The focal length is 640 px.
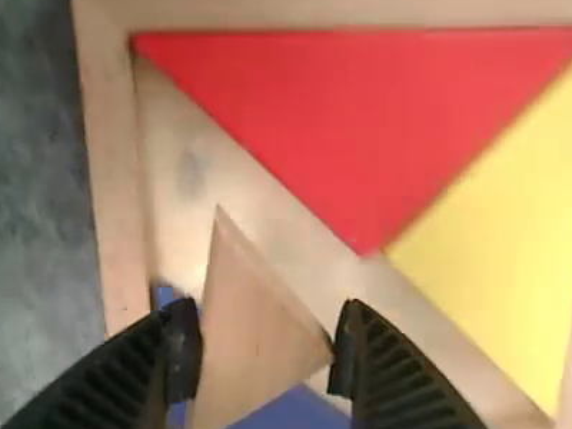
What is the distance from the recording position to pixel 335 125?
0.13 meters

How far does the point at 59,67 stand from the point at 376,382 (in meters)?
0.09

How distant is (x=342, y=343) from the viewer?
0.387 ft

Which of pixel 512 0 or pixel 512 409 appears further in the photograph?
pixel 512 409

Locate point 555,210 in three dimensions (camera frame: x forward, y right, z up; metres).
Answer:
(0.151, 0.061, 0.001)

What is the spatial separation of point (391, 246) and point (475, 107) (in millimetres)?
35

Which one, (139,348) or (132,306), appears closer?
(139,348)

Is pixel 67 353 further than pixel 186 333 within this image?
Yes

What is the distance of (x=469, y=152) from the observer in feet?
0.47

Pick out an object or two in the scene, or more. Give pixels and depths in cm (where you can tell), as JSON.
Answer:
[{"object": "tray", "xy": [100, 162], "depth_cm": 12.7}, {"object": "tan triangle", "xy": [239, 349]}]

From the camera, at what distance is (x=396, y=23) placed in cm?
13.0

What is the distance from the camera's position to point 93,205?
129 millimetres

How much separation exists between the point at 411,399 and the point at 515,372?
0.241 feet

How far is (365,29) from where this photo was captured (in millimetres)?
129

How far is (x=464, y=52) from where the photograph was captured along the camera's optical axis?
13.5 centimetres

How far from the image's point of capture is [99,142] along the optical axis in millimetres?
125

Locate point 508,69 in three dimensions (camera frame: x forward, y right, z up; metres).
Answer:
(0.138, 0.046, 0.030)
